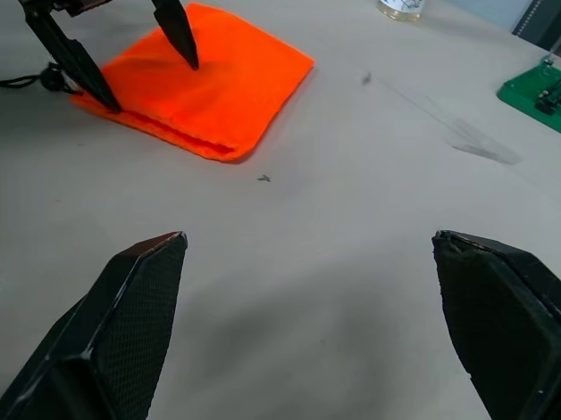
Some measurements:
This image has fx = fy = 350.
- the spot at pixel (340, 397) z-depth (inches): 6
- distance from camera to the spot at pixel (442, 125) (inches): 13
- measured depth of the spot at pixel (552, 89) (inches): 16
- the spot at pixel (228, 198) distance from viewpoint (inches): 9
